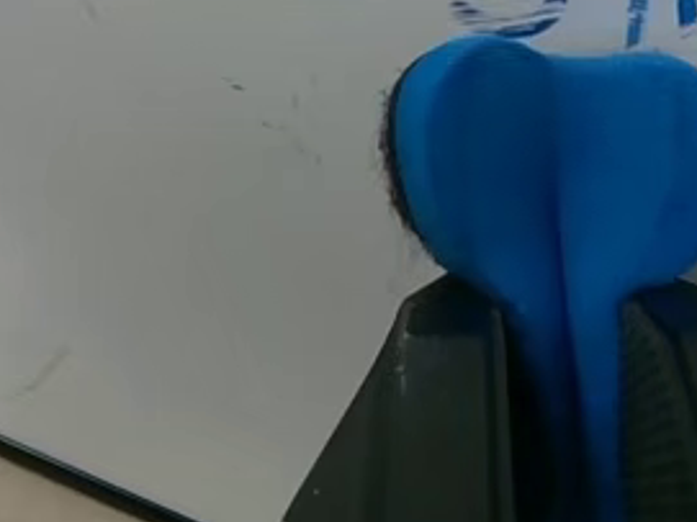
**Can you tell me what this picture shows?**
A dark gripper holds a blue object with a dark fuzzy edge against a white, smudged surface that has some blue marks at the top.

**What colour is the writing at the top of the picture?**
Blue

**How much more distant from the viewpoint is pixel (55, 420) than pixel (554, 173)?**
Around 70 mm

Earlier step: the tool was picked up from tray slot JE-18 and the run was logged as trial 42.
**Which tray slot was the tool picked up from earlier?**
The tool was picked up from tray slot JE-18.

**Give me the range from the camera to the eraser at (564, 176).**
Around 91 mm

**i need the depth for pixel (294, 127)**
Around 115 mm

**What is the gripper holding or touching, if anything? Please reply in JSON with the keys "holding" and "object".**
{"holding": true, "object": "blue eraser with a dark fuzzy edge"}

